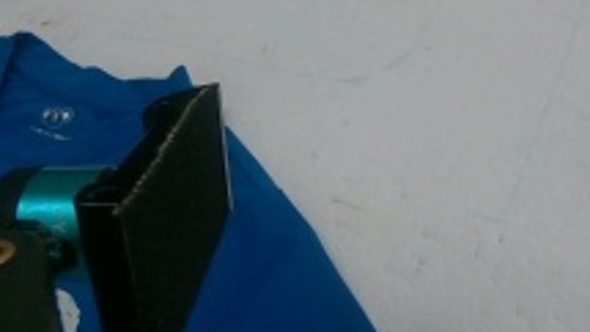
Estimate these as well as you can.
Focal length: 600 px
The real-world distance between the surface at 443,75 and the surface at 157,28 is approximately 17.2 cm.
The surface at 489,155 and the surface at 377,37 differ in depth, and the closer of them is the surface at 489,155.
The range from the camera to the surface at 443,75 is 27.0 cm.
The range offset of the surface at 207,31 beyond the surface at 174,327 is 24.8 cm.
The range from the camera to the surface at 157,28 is 35.0 cm.
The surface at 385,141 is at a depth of 25.2 cm.
